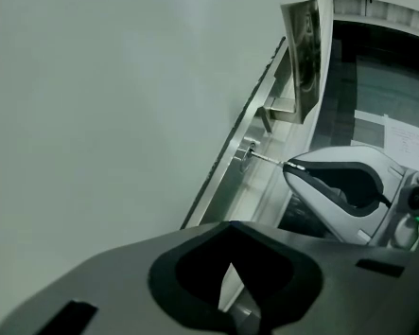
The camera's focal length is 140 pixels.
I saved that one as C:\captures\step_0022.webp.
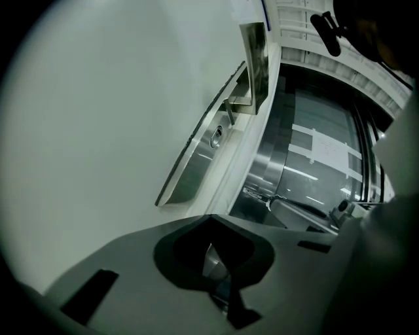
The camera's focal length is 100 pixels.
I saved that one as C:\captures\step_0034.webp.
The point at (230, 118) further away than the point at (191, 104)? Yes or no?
yes

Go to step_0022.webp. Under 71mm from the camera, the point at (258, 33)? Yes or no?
no

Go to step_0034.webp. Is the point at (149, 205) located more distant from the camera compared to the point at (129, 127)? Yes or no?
yes

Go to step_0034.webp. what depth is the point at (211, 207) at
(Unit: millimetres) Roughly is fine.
190

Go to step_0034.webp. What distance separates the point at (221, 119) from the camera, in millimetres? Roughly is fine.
150

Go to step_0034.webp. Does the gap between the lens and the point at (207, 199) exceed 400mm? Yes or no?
no

